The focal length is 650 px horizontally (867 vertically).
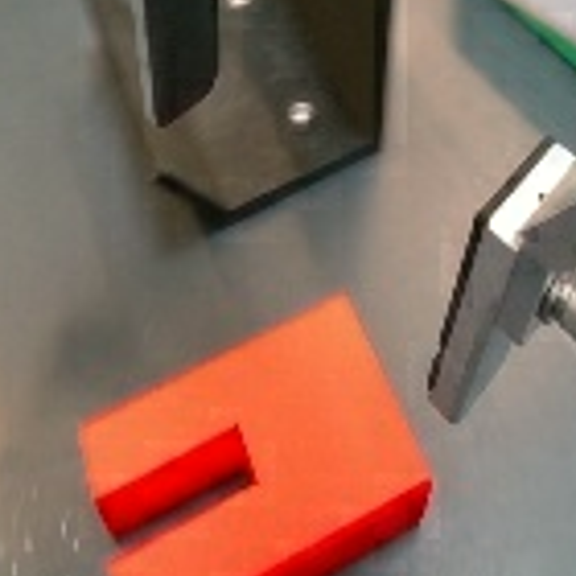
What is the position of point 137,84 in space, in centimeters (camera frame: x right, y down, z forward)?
(-6.5, -6.6, 28.2)

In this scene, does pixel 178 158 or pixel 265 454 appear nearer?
pixel 265 454

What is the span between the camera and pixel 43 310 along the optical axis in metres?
0.267

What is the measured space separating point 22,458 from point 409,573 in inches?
5.66

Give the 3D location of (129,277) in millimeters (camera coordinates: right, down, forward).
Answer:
(-68, -3, 274)

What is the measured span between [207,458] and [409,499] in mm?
67

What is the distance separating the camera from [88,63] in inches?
13.48

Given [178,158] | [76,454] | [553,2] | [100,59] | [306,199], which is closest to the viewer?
[553,2]

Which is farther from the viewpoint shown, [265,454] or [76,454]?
[76,454]

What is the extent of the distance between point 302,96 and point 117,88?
0.097 metres

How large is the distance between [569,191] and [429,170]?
0.197 meters

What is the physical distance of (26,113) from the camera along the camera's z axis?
0.326m

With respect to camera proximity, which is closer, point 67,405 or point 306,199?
point 67,405

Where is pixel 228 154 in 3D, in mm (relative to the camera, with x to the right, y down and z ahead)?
(-27, -45, 296)

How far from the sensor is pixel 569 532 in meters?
0.215

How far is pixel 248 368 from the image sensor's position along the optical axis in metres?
0.222

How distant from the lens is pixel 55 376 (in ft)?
0.826

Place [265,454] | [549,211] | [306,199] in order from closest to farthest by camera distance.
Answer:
[549,211] → [265,454] → [306,199]

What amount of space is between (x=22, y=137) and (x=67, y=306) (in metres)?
0.088

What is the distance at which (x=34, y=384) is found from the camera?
9.84 inches

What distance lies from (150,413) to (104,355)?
0.164ft

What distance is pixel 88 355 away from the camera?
0.256 m

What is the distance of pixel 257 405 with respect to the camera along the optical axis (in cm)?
21.5
